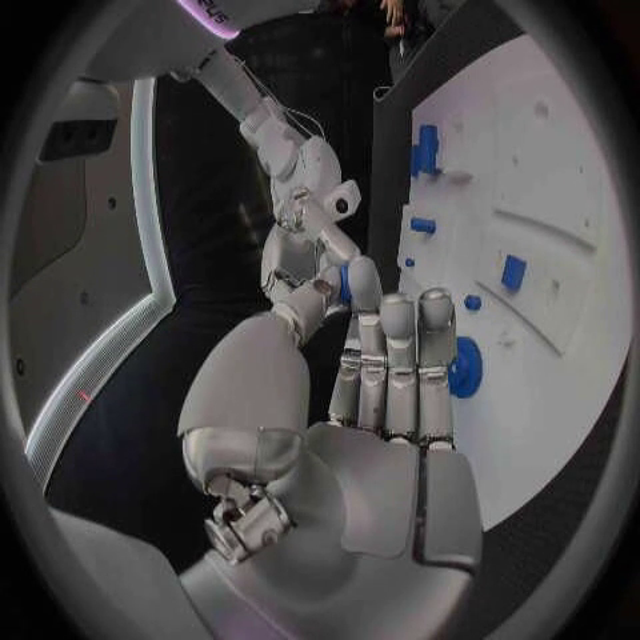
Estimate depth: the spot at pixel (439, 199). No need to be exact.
around 22 centimetres

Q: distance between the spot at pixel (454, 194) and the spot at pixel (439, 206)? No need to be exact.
around 4 centimetres

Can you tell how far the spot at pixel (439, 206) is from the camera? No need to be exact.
around 22 centimetres

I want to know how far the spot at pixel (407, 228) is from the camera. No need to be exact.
around 32 centimetres

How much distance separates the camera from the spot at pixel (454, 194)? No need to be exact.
around 18 centimetres

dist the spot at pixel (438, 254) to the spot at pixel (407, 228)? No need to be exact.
around 11 centimetres

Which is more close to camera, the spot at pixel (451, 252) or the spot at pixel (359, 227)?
the spot at pixel (451, 252)

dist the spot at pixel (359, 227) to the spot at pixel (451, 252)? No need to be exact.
around 59 centimetres

